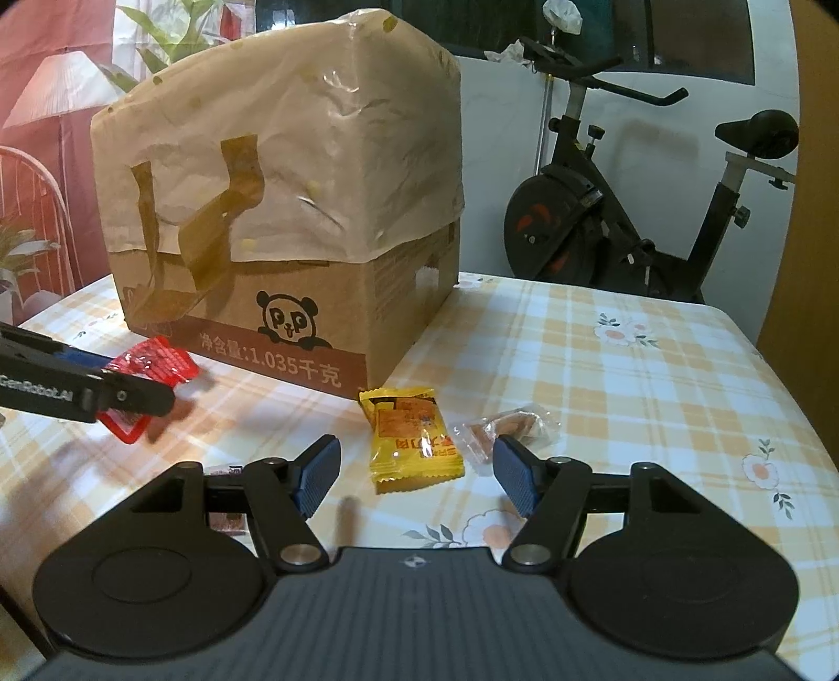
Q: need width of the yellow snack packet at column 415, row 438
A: Close to 3.8 cm.
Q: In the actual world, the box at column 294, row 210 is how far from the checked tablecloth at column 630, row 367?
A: Just about 24.7 cm.
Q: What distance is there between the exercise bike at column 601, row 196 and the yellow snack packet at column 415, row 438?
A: Close to 112.0 cm.
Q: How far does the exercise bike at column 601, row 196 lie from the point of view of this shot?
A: Close to 102.0 cm.
